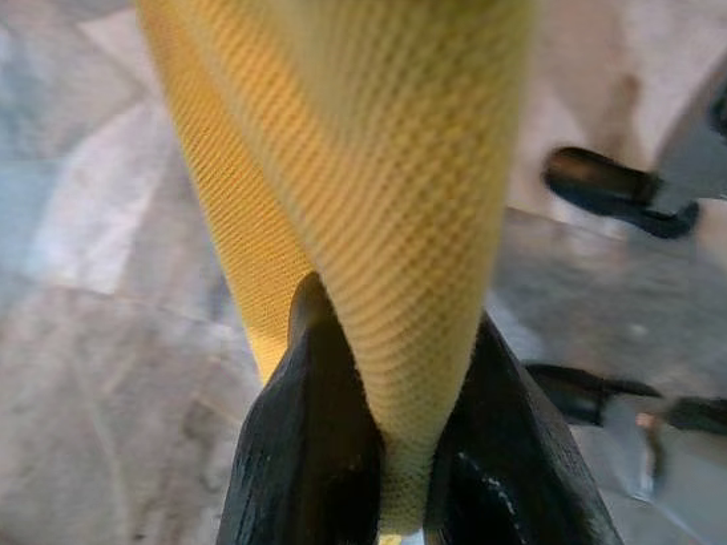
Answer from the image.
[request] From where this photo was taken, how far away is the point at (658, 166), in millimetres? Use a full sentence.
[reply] The depth of the point at (658, 166) is 508 millimetres.
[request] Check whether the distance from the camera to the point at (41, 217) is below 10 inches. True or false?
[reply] false
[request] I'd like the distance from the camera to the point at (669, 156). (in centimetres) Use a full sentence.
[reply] From the lens, the point at (669, 156) is about 46.0 centimetres away.
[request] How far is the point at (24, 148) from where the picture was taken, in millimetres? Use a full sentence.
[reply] The camera is separated from the point at (24, 148) by 773 millimetres.
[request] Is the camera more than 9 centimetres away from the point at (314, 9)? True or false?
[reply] false
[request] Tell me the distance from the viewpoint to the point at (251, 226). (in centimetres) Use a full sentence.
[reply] Along the camera's viewing axis, the point at (251, 226) is 11.5 centimetres out.
